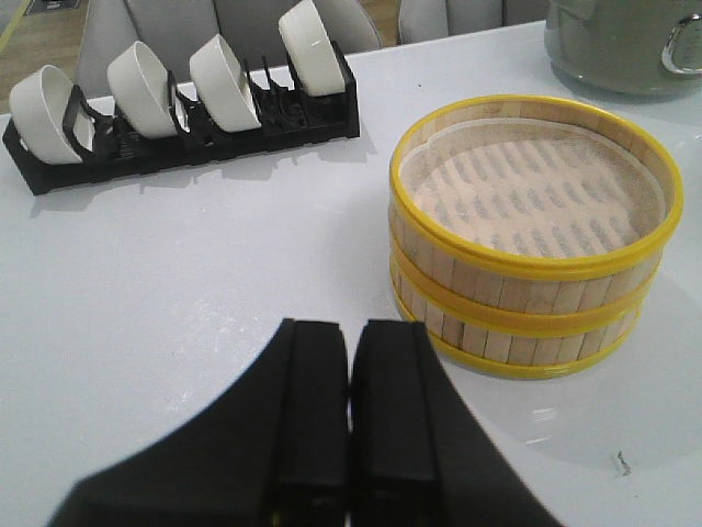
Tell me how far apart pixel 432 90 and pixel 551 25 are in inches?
6.94

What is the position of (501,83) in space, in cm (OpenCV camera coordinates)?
(21.2, -21.9, 76.2)

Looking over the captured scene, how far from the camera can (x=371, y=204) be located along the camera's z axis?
59.2cm

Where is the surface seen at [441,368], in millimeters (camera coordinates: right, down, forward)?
(16, 24, 98)

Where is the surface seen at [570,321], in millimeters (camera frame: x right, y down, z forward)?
(154, 58, 381)

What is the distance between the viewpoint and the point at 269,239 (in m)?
0.56

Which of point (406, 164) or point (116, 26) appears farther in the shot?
point (116, 26)

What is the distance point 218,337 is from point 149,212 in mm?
207

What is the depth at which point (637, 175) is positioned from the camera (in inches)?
17.15

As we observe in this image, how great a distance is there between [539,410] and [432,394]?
0.36 m

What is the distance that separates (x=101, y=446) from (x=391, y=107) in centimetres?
53.0

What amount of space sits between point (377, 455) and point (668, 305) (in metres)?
0.48

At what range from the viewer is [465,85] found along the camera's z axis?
0.77 meters

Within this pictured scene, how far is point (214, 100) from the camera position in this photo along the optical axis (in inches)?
24.06

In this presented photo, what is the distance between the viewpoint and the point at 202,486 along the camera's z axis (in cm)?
6.6

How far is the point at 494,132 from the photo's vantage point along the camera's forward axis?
497 mm

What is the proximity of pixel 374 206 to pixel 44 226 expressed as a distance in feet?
1.20

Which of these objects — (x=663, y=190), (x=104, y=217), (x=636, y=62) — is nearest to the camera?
(x=663, y=190)

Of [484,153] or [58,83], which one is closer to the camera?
[484,153]

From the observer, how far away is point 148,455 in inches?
2.77

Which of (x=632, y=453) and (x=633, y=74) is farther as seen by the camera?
(x=633, y=74)

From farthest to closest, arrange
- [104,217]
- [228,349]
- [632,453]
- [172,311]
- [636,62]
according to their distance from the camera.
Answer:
1. [636,62]
2. [104,217]
3. [172,311]
4. [228,349]
5. [632,453]

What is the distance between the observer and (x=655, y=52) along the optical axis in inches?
25.43
